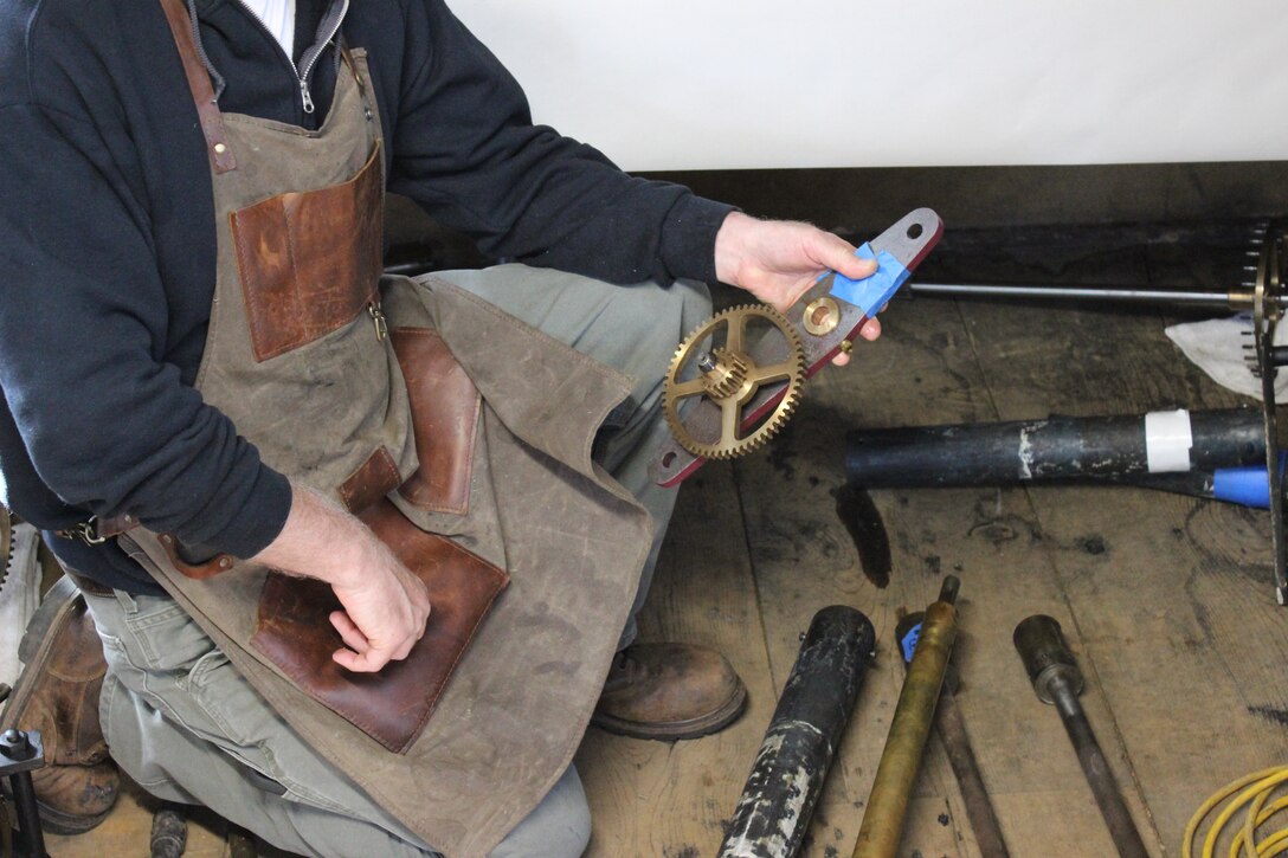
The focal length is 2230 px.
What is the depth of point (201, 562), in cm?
246.6
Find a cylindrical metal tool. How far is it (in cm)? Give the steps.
Pixel: (1057, 451)
Endpoints: (845, 459), (1262, 439)
Size in pixels = √((1262 - 845)² + (459 - 439)²) = 417 px
True size ≈ 61.6 cm
Depth = focal length × true size / size in pixels = 2230 × 61.6 / 417 = 329.4 cm
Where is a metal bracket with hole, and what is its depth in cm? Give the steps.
Pixel: (816, 340)
Endpoints: (650, 469), (939, 219)
Size in pixels = √((939 - 650)² + (469 - 219)²) = 382 px
True size ≈ 44.2 cm
Depth = focal length × true size / size in pixels = 2230 × 44.2 / 382 = 258.0 cm
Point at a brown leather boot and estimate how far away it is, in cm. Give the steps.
Pixel: (669, 692)
Endpoints: (599, 697), (746, 688)
Size in pixels = √((746 - 599)² + (697 - 688)²) = 147 px
True size ≈ 19.6 cm
Depth = focal length × true size / size in pixels = 2230 × 19.6 / 147 = 297.3 cm
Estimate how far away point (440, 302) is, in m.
2.74
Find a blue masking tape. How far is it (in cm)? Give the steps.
Pixel: (874, 284)
Endpoints: (843, 301), (902, 263)
Size in pixels = √((902 - 843)² + (301 - 263)²) = 70 px
True size ≈ 8.1 cm
Depth = focal length × true size / size in pixels = 2230 × 8.1 / 70 = 258.0 cm
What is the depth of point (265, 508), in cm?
236.3
